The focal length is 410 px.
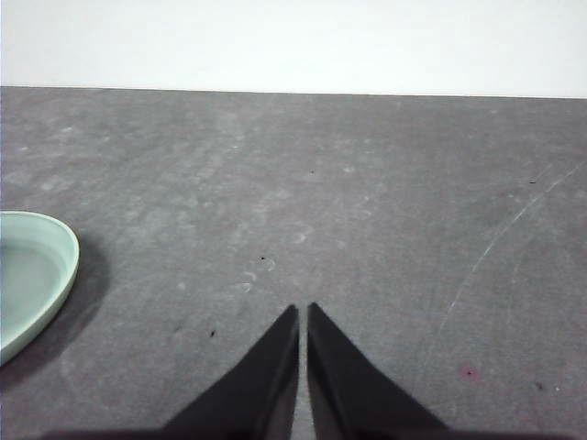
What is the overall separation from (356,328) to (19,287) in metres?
0.250

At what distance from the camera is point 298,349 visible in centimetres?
11.0

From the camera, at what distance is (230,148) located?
523 millimetres

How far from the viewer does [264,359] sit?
0.291 ft

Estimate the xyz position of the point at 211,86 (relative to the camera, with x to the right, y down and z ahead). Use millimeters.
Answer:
(-156, -230, 722)

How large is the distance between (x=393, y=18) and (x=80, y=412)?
0.624 metres

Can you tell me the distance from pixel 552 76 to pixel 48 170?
2.334 feet

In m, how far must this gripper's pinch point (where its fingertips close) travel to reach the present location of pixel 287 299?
0.174

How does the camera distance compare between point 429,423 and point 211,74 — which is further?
point 211,74

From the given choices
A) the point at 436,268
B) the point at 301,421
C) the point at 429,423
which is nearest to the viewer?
the point at 429,423

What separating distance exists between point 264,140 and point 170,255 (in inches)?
9.81

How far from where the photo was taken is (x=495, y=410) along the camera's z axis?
0.222m

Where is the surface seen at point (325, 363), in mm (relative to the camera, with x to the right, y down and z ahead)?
(5, 31, 88)

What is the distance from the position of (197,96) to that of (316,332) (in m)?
0.670

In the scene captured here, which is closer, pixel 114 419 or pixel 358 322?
pixel 114 419

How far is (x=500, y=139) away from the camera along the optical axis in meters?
0.520

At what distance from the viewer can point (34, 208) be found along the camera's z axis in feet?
1.352

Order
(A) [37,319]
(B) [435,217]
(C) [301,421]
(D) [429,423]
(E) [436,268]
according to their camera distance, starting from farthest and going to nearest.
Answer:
(B) [435,217] > (E) [436,268] > (A) [37,319] > (C) [301,421] > (D) [429,423]

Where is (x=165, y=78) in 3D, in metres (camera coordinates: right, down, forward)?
(-0.237, -0.246, 0.727)

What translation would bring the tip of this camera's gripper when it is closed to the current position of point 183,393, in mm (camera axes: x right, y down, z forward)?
(-67, 69, 111)

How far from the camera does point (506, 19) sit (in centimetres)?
60.1

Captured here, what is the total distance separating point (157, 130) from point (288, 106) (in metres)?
0.201

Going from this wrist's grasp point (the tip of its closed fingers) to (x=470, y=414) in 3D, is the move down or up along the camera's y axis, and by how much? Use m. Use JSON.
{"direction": "down", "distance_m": 0.074}

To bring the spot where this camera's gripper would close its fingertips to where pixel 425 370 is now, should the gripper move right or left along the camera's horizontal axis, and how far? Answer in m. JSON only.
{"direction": "right", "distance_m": 0.072}

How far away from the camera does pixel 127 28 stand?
0.691 m

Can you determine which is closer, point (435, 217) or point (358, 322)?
point (358, 322)

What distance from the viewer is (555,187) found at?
419 millimetres
